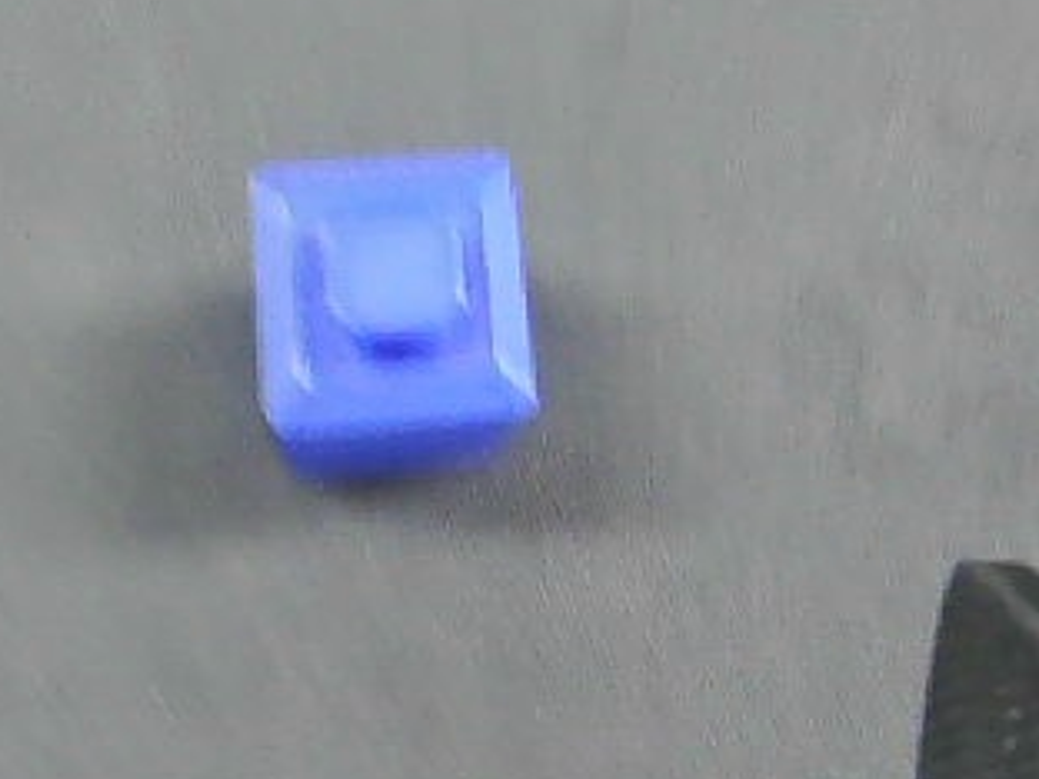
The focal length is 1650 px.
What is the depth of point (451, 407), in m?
0.272
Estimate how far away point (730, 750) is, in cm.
33.8
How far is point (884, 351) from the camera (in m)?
0.355
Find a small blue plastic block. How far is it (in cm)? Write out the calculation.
Pixel: (394, 304)
Opposite edges: (257, 324), (526, 308)
Apparent span = sqrt((526 - 257)^2 + (324 - 308)^2) = 269 px
Actual span: about 4.5 cm
Distance from the camera = focal length * actual span / apparent span = 1650 * 4.5 / 269 = 27.6 cm
